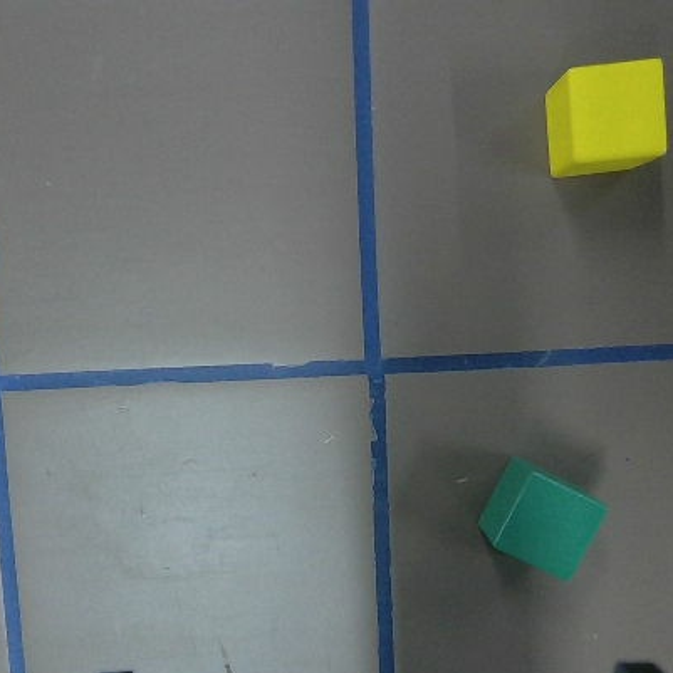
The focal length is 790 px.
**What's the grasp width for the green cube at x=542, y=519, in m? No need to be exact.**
0.06 meters

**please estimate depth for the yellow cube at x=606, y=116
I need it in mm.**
413 millimeters

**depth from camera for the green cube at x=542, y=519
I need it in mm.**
441 millimeters

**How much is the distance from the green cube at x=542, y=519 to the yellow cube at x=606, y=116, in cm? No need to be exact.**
22 centimeters

